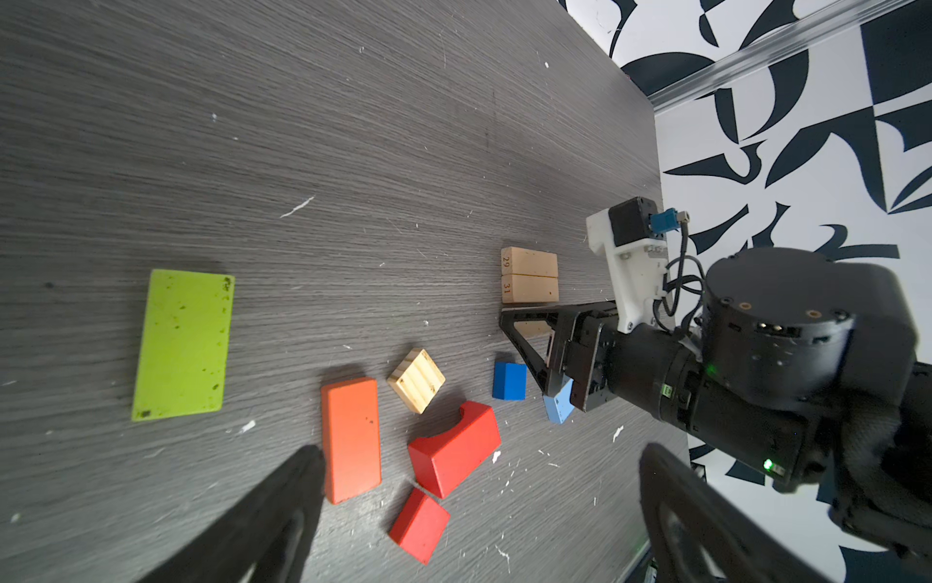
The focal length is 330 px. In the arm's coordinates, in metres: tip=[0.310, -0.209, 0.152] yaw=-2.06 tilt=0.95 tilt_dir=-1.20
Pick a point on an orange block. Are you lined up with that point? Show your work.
Orange block: pixel (351, 397)
Spot straight below the gripper: (322, 409)
Gap right in the picture ≈ 0.014 m
Gap up in the picture ≈ 0.005 m
Picture right, in the arm's axes = (cos(yaw), sin(yaw)) = (cos(-2.06), sin(-2.06)) = (-0.470, -0.883)
Picture up, in the arm's axes = (-sin(yaw), cos(yaw)) = (0.883, -0.470)
Move = gap right · picture right + gap up · picture up = 0.014 · (-0.470, -0.883) + 0.005 · (0.883, -0.470) = (-0.002, -0.015) m
Target = tip + move = (0.310, -0.209) + (-0.002, -0.015) = (0.308, -0.224) m
Length of the move = √((-0.002)² + (-0.015)²) = 0.015 m
Lined up (within 0.02 m)? 0.015 < 0.02, so yes
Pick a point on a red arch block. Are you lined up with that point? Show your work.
Red arch block: pixel (448, 454)
Spot straight below the gripper: (322, 409)
Gap right in the picture ≈ 0.078 m
Gap up in the picture ≈ -0.033 m
Picture right, in the arm's axes = (cos(yaw), sin(yaw)) = (cos(-2.06), sin(-2.06)) = (-0.470, -0.883)
Picture up, in the arm's axes = (-sin(yaw), cos(yaw)) = (0.883, -0.470)
Move = gap right · picture right + gap up · picture up = 0.078 · (-0.470, -0.883) + (-0.033) · (0.883, -0.470) = (-0.066, -0.053) m
Target = tip + move = (0.310, -0.209) + (-0.066, -0.053) = (0.244, -0.262) m
Length of the move = √((-0.066)² + (-0.053)²) = 0.085 m
Lined up (within 0.02 m)? 0.085 ≥ 0.02, so no
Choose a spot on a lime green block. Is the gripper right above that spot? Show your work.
Lime green block: pixel (189, 304)
Spot straight below the gripper: (322, 409)
Gap right in the picture ≈ -0.064 m
Gap up in the picture ≈ 0.050 m
Picture right, in the arm's axes = (cos(yaw), sin(yaw)) = (cos(-2.06), sin(-2.06)) = (-0.470, -0.883)
Picture up, in the arm's axes = (-sin(yaw), cos(yaw)) = (0.883, -0.470)
Move = gap right · picture right + gap up · picture up = -0.064 · (-0.470, -0.883) + 0.050 · (0.883, -0.470) = (0.074, 0.033) m
Target = tip + move = (0.310, -0.209) + (0.074, 0.033) = (0.384, -0.176) m
Length of the move = √(0.074² + 0.033²) = 0.081 m
Lined up (within 0.02 m)? 0.081 ≥ 0.02, so no
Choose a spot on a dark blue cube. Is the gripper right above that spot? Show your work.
Dark blue cube: pixel (509, 383)
Spot straight below the gripper: (322, 409)
Gap right in the picture ≈ 0.156 m
Gap up in the picture ≈ 0.004 m
Picture right, in the arm's axes = (cos(yaw), sin(yaw)) = (cos(-2.06), sin(-2.06)) = (-0.470, -0.883)
Picture up, in the arm's axes = (-sin(yaw), cos(yaw)) = (0.883, -0.470)
Move = gap right · picture right + gap up · picture up = 0.156 · (-0.470, -0.883) + 0.004 · (0.883, -0.470) = (-0.070, -0.140) m
Target = tip + move = (0.310, -0.209) + (-0.070, -0.140) = (0.240, -0.349) m
Length of the move = √((-0.070)² + (-0.140)²) = 0.157 m
Lined up (within 0.02 m)? 0.157 ≥ 0.02, so no
